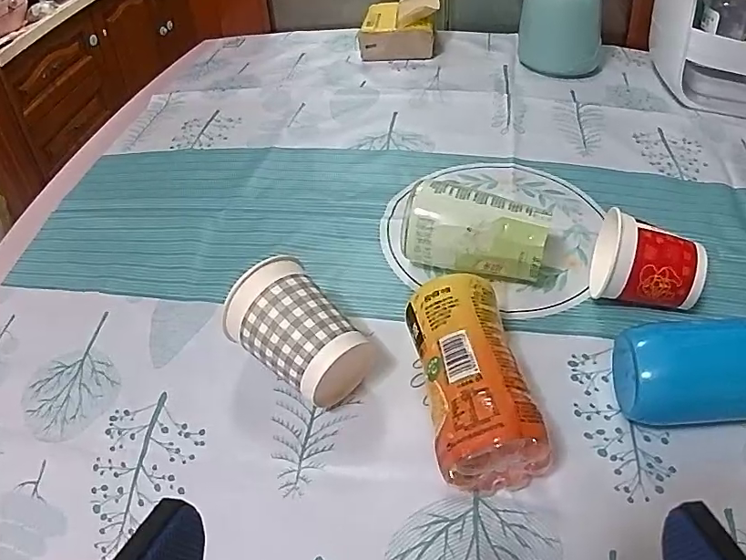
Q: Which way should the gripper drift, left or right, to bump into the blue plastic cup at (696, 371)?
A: right
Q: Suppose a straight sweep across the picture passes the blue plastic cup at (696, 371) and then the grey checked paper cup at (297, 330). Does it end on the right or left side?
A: left
